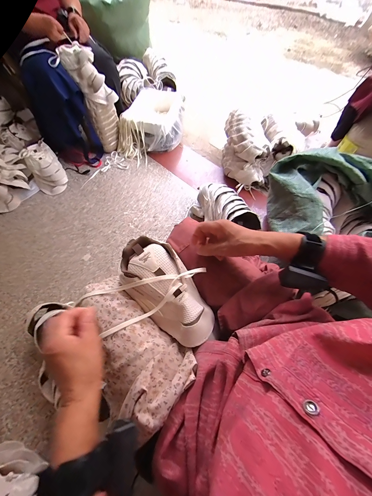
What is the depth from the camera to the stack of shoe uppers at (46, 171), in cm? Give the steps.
Edges: (32, 144), (60, 193)
Real size across the view ≈ 31.1 cm
Size in pixels = √((60 - 32)² + (193 - 144)²) = 56 px
Focal length ≈ 210 px
Distance from the camera = focal length × real size / size in pixels = 210 × 31.1 / 56 = 116.6 cm
